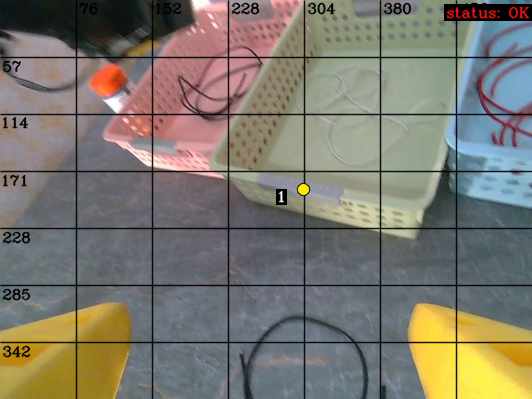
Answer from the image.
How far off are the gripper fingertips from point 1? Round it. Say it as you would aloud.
Nineteen centimetres.
